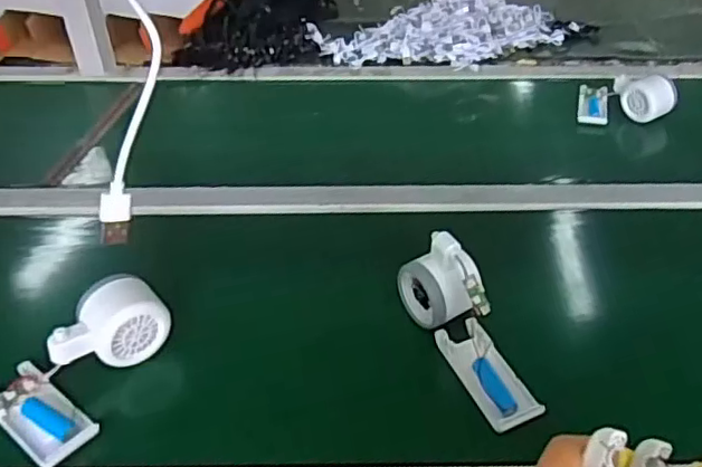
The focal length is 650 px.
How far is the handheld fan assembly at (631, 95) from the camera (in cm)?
90.2
